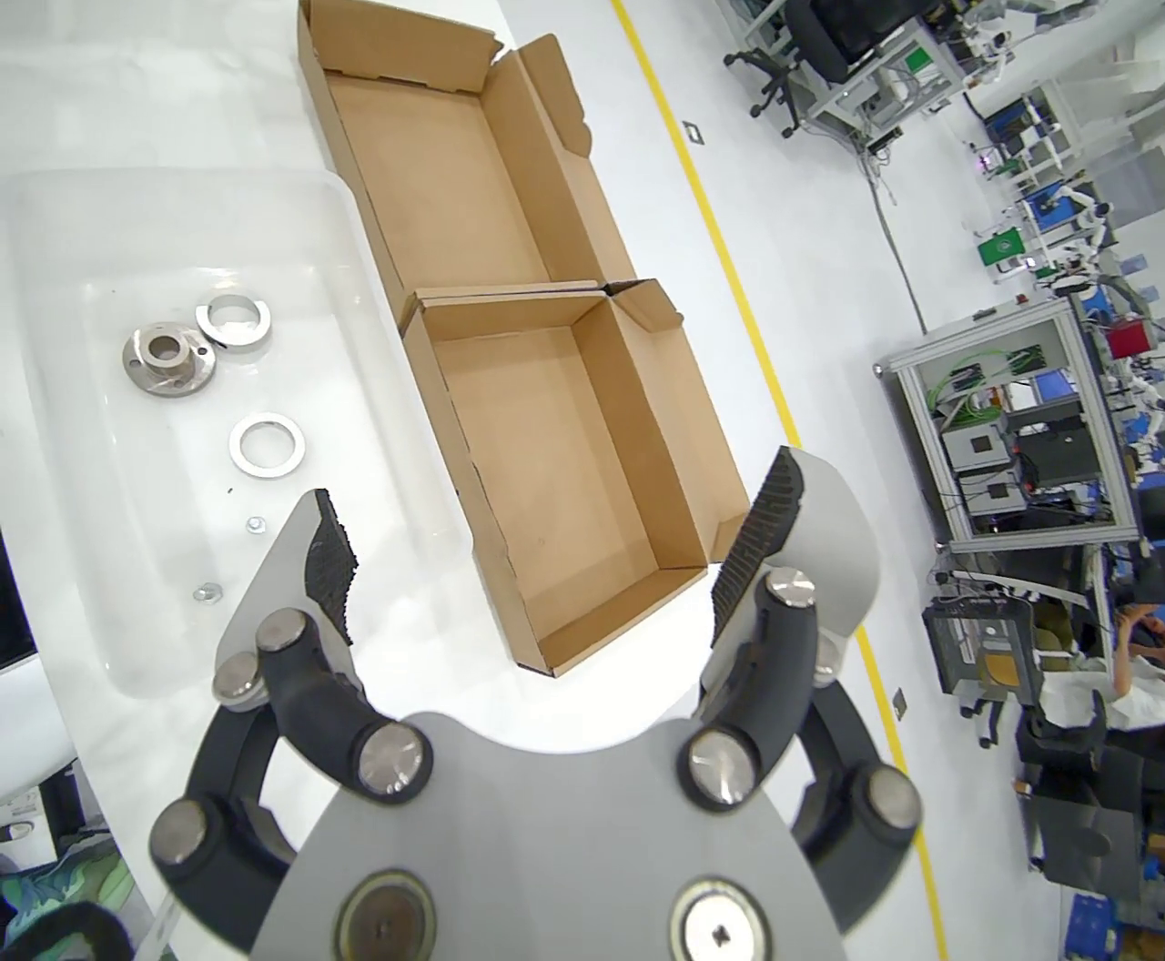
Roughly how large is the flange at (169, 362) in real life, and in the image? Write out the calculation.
Physical size: about 5.3 cm
Opposite edges: (169, 323), (169, 398)
Apparent size = 398 - 323 = 75 px
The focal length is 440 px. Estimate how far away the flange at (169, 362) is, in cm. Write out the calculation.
Distance from the camera = focal length * physical size / apparent size = 440 * 5.3 / 75 = 31.1 cm
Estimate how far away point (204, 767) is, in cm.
6.8
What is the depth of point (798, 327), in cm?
223.6
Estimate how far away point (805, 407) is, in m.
2.104
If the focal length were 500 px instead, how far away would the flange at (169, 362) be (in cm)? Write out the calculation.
Distance from the camera = focal length * physical size / apparent size = 500 * 5.3 / 75 = 35.3 cm
